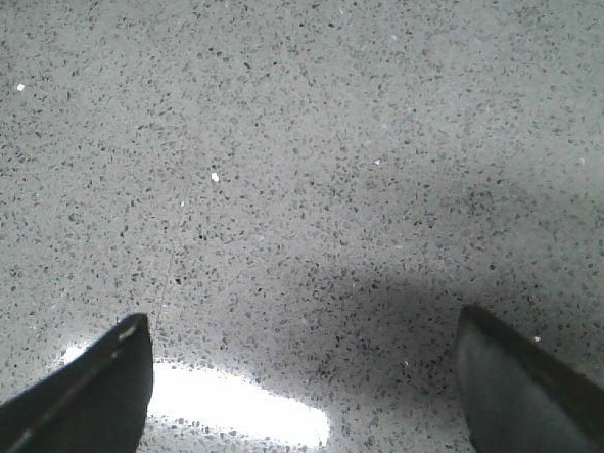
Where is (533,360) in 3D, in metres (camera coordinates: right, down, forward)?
(0.041, 0.023, 0.090)

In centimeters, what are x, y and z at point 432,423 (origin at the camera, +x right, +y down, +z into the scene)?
(5.9, 8.8, 23.0)

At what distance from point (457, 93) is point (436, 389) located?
0.144 meters

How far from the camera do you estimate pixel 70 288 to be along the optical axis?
0.837 ft

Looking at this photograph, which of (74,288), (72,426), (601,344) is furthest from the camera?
(74,288)

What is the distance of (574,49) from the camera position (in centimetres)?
25.4

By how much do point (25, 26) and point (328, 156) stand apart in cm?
18.9

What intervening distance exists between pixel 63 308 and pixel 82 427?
191mm

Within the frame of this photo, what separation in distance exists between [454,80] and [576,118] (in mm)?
62

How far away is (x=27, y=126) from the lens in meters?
0.272

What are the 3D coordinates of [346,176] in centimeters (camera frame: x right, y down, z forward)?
(2.3, -2.5, 25.3)

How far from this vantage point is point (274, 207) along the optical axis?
9.97 inches

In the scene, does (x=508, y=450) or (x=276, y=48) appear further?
(x=276, y=48)

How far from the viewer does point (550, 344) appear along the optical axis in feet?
0.760

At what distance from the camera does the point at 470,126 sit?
251 millimetres

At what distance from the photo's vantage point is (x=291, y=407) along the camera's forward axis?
0.777 ft

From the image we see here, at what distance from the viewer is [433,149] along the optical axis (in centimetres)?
25.1

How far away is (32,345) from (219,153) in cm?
13.2

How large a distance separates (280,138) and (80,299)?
0.422 feet

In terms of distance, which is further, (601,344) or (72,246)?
(72,246)

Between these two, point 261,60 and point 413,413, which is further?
point 261,60

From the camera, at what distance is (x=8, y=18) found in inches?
11.21

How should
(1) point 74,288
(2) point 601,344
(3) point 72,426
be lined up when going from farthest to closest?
(1) point 74,288 → (2) point 601,344 → (3) point 72,426
